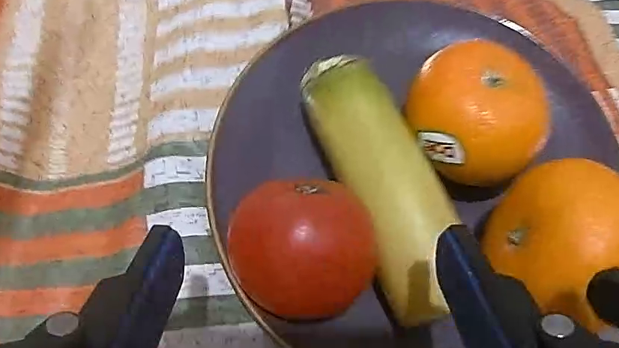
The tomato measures 4.8cm across.
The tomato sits 13.6cm from the camera.
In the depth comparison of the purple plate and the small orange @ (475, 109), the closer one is the small orange.
